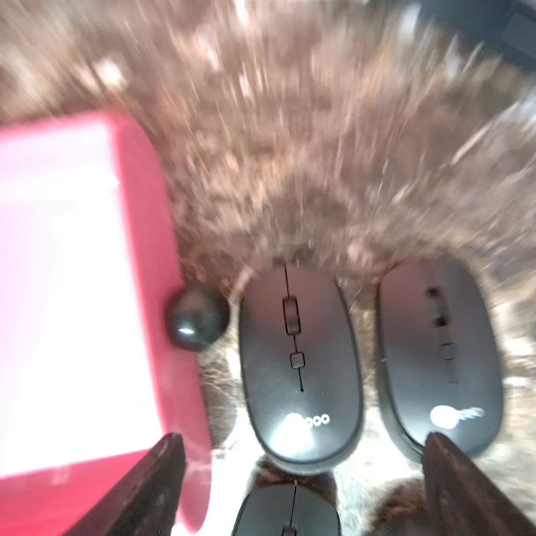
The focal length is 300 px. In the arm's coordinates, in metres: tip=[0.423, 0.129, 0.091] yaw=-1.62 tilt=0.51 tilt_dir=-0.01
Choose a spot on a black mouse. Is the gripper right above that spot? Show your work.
Black mouse: at (297, 341)
Going straight down, the gripper lands at: (304, 399)
Offset right in the picture ≈ -0.003 m
Offset up in the picture ≈ 0.024 m
Picture right, in the arm's axes = (cos(yaw), sin(yaw)) = (cos(-1.62), sin(-1.62)) = (-0.049, -0.999)
Picture up, in the arm's axes = (-sin(yaw), cos(yaw)) = (0.999, -0.049)
Move = offset right × picture right + offset up × picture up = -0.003 × (-0.049, -0.999) + 0.024 × (0.999, -0.049) = (0.024, 0.002) m
New position = tip + move = (0.423, 0.129) + (0.024, 0.002) = (0.447, 0.131) m
Length of the move = √(0.024² + 0.002²) = 0.024 m
Lined up (within 0.02 m)? 0.024 ≥ 0.02, so no
